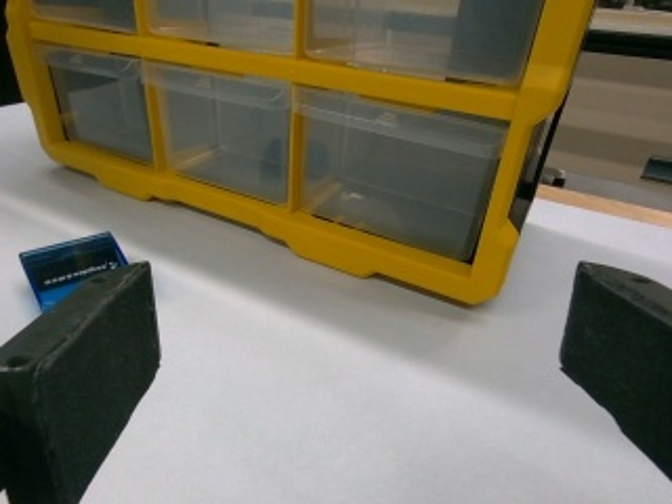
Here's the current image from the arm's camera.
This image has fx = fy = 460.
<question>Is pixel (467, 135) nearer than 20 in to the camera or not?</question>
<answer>yep</answer>
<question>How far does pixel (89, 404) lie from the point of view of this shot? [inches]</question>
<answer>2.7 in</answer>
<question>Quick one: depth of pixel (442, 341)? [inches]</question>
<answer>9.4 in</answer>
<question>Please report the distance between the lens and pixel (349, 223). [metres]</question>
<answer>0.290 m</answer>
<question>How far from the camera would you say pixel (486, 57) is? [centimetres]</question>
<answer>21.3 cm</answer>
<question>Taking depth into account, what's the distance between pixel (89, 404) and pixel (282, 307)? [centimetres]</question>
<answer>18.5 cm</answer>
